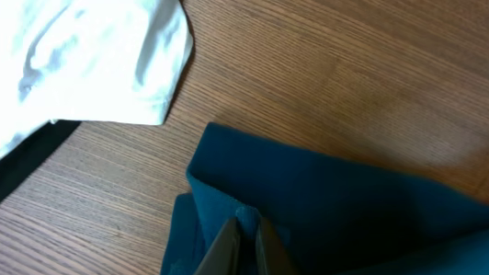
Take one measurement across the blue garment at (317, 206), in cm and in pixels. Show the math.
True size ≈ 26.2 cm
Edge pixels: (174, 206), (486, 206)
Size in pixels = 486 - 174 = 312 px
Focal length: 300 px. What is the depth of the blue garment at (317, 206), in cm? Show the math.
Distance = focal length × true size / size in pixels = 300 × 26.2 / 312 = 25.2 cm
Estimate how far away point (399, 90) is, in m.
0.234
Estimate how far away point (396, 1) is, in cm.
22.4
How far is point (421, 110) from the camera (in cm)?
23.8
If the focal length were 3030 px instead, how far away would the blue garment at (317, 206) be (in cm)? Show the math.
Distance = focal length × true size / size in pixels = 3030 × 26.2 / 312 = 254.4 cm
